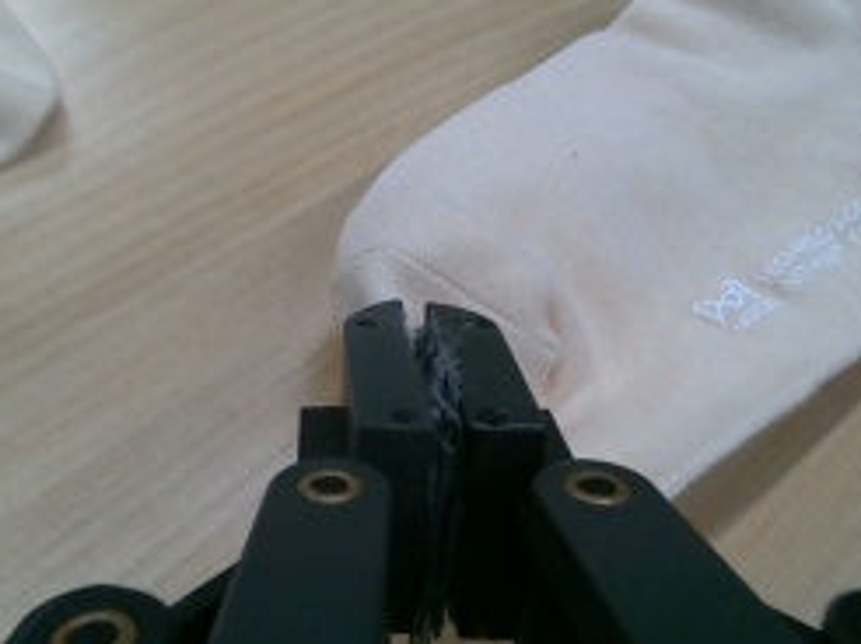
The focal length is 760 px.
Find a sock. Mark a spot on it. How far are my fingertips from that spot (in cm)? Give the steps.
Where the fingertips would meet: at (408, 400), depth ≈ 11.2 cm
Sock: at (701, 201), depth ≈ 14.8 cm
Ahead = object depth − fingertip depth = 14.8 − 11.2 = 3.6 cm
Right of the fingertips ≈ 6.1 cm
Down from the fingertips ≈ -3.7 cm
Distance = √(ahead² + right² + down²) = √(3.6² + 6.1² + (-3.7)²) = 8.0 cm
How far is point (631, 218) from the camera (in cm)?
13.7
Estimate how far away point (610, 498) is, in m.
0.072
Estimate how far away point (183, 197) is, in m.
0.156
